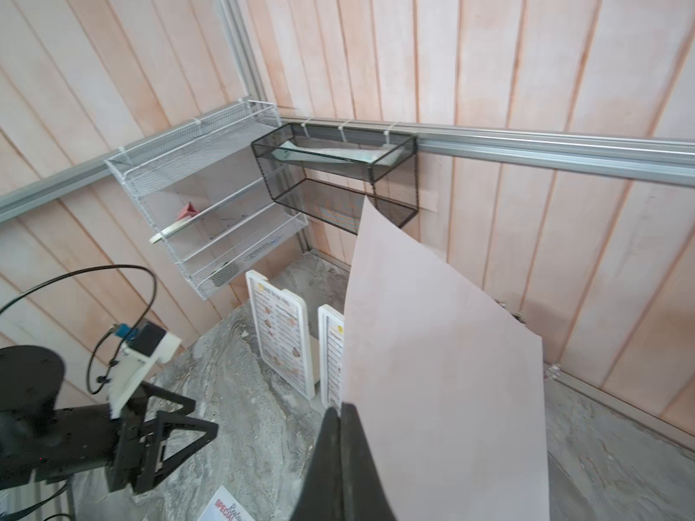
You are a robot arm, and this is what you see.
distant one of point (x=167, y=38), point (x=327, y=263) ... point (x=327, y=263)
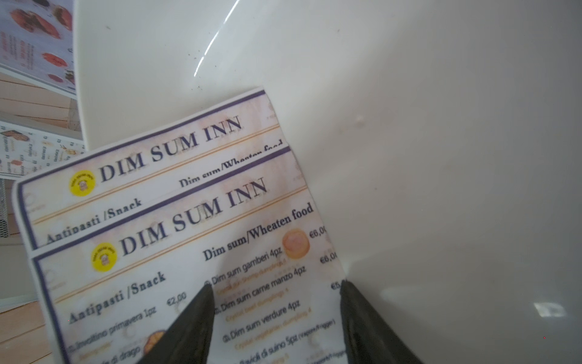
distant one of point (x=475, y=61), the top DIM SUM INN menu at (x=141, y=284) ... the top DIM SUM INN menu at (x=141, y=284)
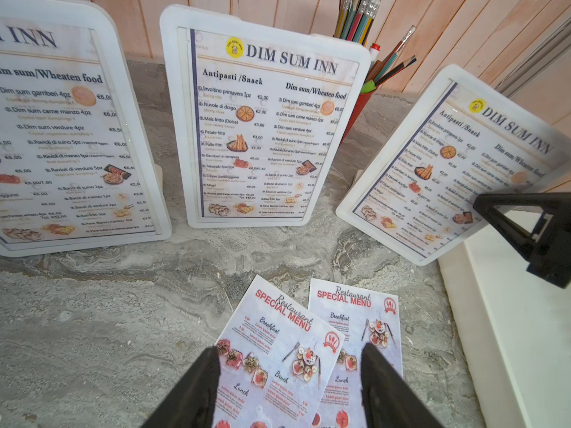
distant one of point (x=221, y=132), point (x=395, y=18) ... point (x=395, y=18)
